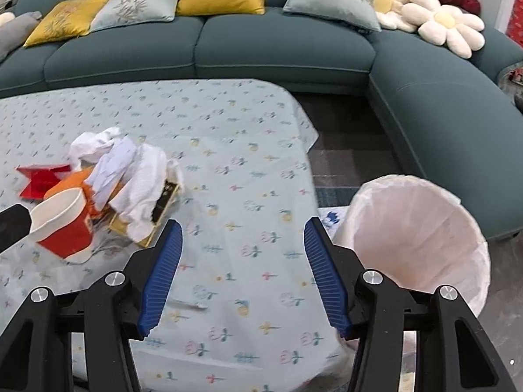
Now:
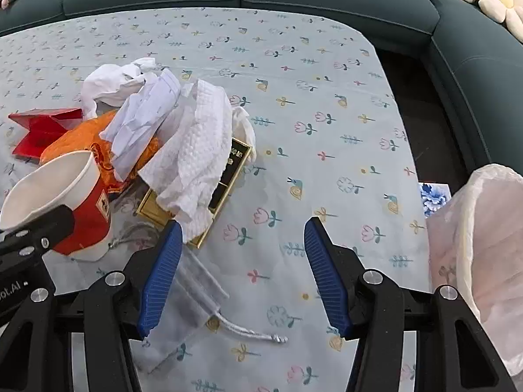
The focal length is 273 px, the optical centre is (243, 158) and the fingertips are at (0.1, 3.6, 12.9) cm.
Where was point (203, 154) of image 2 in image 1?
[143, 186]
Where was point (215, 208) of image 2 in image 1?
[156, 222]
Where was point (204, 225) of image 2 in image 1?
[148, 231]
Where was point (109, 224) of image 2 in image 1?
[92, 236]
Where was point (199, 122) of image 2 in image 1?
[141, 169]
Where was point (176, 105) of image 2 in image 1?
[133, 161]
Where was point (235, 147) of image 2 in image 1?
[167, 184]
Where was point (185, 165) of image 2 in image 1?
[132, 193]
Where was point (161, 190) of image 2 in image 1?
[122, 211]
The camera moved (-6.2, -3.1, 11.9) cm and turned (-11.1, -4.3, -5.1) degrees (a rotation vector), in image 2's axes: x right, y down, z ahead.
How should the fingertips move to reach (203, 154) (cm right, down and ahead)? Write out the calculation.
In image 1: (143, 186)
Lens distortion: too large to triangulate
Depth by eye ≈ 17.2 cm
Right of the camera = (x − centre x) × depth / focal length = (203 − 243) × 17.2 / 273 = -2.5 cm
Down from the camera = (y − centre y) × depth / focal length = (154 − 158) × 17.2 / 273 = -0.3 cm
Offset = (right, down, depth) − fingertips = (-2.5, -0.3, 17.2) − (0.1, 3.6, 12.9) = (-2.6, -3.9, 4.3) cm
Between the fingers? no
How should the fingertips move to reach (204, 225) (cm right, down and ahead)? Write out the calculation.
In image 1: (148, 231)
Lens distortion: too large to triangulate
Depth by eye ≈ 18.8 cm
Right of the camera = (x − centre x) × depth / focal length = (204 − 243) × 18.8 / 273 = -2.7 cm
Down from the camera = (y − centre y) × depth / focal length = (225 − 158) × 18.8 / 273 = 4.6 cm
Offset = (right, down, depth) − fingertips = (-2.7, 4.6, 18.8) − (0.1, 3.6, 12.9) = (-2.8, 1.0, 5.9) cm
Between the fingers? no
